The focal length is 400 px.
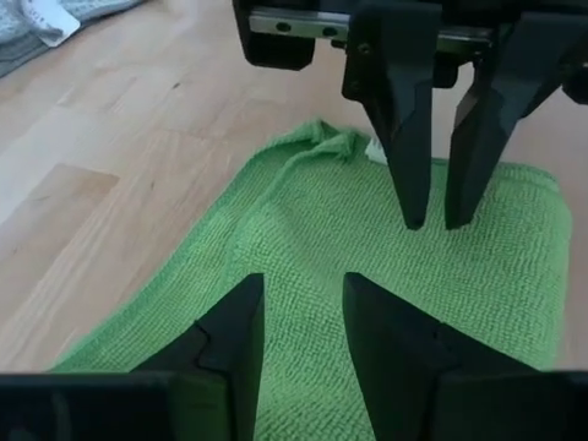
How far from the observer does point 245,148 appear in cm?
24.0

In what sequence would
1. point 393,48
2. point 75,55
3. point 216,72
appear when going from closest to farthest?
point 393,48
point 216,72
point 75,55

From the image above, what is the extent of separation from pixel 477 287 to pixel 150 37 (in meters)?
0.319

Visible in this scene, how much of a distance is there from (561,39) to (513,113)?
0.027 m

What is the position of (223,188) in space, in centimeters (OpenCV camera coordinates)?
(-4.0, -1.8, 22.2)

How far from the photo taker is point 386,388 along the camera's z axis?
78 mm

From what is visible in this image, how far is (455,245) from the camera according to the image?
0.190 meters

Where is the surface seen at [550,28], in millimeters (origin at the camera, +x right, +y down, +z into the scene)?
(86, -64, 138)

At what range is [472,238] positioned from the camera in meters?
0.191

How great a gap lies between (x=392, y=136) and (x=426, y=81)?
2.2cm

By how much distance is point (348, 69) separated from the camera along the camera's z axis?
171 millimetres

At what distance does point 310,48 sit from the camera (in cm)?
19.6

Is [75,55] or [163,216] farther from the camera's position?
[75,55]

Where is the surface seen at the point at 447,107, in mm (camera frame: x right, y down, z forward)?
(96, -71, 254)

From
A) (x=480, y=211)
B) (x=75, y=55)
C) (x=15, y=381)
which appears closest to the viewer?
(x=15, y=381)

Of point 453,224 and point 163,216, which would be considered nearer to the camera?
point 453,224

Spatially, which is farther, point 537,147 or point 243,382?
point 537,147

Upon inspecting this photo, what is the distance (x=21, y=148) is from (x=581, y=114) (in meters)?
0.352

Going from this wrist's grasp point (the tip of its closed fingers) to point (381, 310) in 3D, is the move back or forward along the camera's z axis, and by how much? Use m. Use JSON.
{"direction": "back", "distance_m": 0.029}

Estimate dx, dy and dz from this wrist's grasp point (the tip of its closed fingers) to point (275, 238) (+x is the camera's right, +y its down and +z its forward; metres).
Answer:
(-0.013, -0.011, 0.082)

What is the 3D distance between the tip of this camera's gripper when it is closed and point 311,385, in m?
0.062

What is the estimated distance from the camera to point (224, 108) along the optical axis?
26.7 cm

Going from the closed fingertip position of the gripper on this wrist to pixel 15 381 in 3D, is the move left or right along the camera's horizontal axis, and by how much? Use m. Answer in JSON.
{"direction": "left", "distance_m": 0.028}

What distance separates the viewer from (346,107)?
0.260 m

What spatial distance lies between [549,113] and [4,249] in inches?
12.63

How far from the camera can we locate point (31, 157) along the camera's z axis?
0.247 meters
